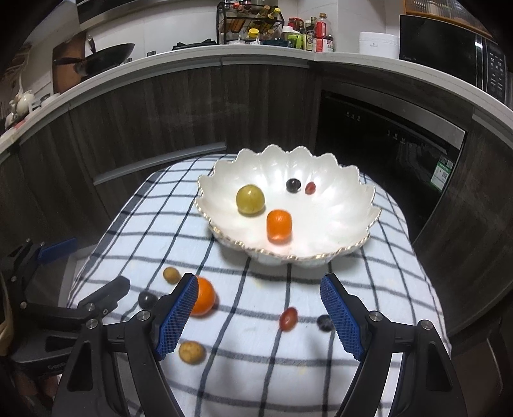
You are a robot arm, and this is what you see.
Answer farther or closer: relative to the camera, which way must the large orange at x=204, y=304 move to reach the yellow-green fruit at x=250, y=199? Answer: farther
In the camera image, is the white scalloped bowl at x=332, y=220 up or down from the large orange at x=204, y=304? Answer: up
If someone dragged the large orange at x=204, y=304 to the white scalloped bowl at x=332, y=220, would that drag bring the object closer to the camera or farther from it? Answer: farther
